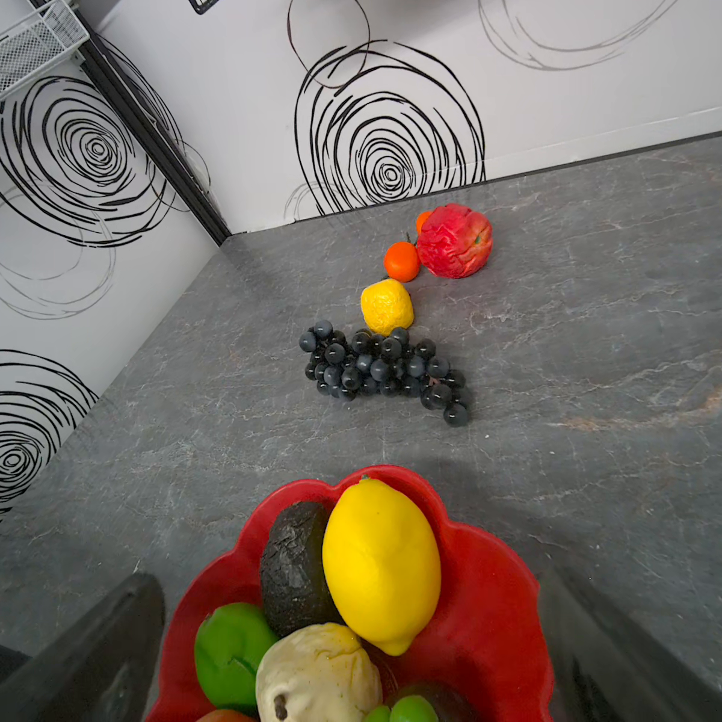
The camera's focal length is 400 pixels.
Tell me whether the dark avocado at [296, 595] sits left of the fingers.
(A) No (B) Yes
(B)
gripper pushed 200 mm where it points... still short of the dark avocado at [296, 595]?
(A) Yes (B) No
(B)
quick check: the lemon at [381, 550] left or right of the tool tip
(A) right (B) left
(A)
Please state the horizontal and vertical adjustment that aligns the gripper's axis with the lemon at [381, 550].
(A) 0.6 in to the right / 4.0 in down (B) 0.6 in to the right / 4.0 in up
(A)
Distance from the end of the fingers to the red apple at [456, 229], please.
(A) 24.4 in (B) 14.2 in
(B)
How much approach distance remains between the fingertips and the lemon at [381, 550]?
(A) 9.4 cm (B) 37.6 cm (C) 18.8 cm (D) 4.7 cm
(A)
